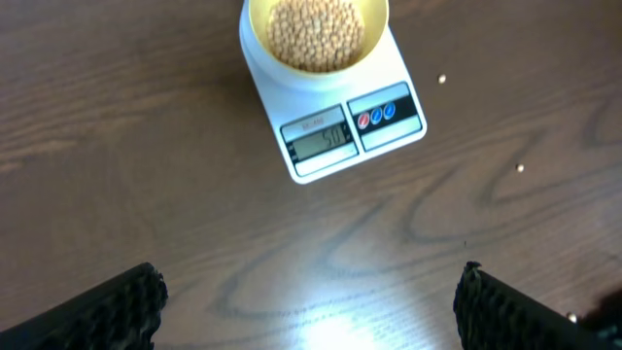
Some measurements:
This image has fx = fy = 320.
To reach the pale yellow bowl at (374, 24), the hand has to go right.
Lining my fingers up with the white scale at (348, 117) takes a sideways move of 3.6 cm right.
For the fingertips to be even with the white scale at (348, 117), the arm must advance 24.4 cm.
The distance from the camera to the pale yellow bowl at (374, 24) comes out to 28.7 cm.
